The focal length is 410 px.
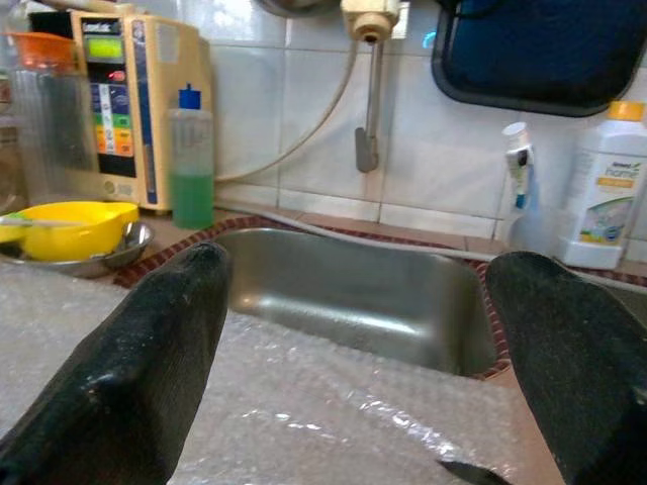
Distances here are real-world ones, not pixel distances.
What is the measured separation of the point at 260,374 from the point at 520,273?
228 mm

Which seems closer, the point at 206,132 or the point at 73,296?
the point at 73,296

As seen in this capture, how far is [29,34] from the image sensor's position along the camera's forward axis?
1.668ft

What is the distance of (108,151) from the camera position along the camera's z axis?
24.06 inches

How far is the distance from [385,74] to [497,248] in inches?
12.96

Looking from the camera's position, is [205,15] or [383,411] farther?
[205,15]

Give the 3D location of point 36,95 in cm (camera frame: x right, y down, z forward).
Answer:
(-38.1, -18.8, 53.3)

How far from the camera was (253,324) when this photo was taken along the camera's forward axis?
13.19 inches

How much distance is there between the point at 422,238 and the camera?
0.654m

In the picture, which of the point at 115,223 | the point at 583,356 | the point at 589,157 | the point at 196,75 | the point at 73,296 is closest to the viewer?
the point at 583,356

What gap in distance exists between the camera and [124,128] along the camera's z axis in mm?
592

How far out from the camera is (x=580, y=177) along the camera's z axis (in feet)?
1.856

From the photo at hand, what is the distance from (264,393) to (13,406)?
5.94 inches

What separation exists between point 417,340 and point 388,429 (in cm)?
40.2

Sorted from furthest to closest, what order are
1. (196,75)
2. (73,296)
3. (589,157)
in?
(196,75)
(589,157)
(73,296)

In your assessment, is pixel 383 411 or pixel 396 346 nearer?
pixel 383 411

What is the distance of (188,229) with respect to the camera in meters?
0.606

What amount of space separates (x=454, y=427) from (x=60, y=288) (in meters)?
0.357

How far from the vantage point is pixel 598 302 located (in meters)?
0.071

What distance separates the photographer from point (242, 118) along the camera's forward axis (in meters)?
0.729

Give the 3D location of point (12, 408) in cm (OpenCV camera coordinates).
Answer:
(-18.8, 10.4, 24.3)

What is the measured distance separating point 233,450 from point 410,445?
0.338 feet

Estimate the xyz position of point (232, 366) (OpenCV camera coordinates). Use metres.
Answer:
(-0.066, 0.092, 0.288)
